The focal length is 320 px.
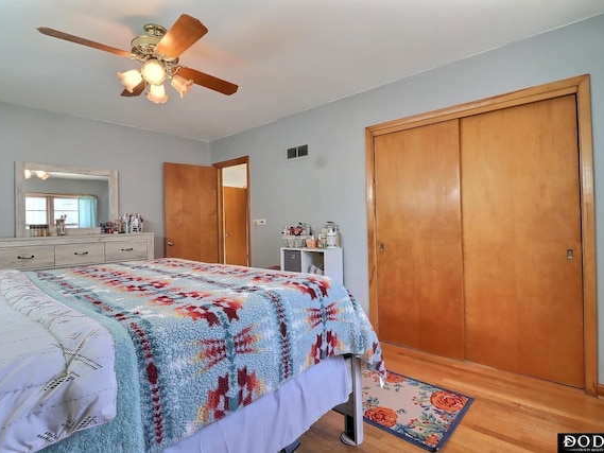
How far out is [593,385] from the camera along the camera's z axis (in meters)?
2.10

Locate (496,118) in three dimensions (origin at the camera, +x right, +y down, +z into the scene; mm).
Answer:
(1497, -835, 2493)

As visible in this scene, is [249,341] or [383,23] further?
[383,23]

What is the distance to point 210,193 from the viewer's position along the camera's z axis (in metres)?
4.70

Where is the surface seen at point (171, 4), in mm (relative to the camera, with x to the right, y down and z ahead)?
(-759, -1287, 1825)

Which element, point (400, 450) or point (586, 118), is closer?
point (400, 450)

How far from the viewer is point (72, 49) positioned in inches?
87.4

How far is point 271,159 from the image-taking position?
158 inches

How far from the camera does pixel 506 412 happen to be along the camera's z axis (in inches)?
76.8

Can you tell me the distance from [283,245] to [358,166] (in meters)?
1.30

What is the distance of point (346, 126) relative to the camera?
10.7 ft

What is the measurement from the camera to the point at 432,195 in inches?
110

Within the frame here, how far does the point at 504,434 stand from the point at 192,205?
410 centimetres

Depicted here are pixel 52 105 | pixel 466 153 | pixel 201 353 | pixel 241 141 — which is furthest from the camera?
pixel 241 141

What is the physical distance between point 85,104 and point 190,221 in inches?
73.2

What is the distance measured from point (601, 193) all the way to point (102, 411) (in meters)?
2.79

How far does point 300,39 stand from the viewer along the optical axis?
222cm

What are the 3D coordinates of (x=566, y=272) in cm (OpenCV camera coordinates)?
(182, 31, 224)

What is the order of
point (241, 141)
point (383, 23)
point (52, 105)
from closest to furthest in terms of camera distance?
point (383, 23) < point (52, 105) < point (241, 141)

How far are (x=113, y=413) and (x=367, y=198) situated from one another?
2.72m

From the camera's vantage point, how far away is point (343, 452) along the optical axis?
62.4 inches

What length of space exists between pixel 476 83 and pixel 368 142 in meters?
0.97
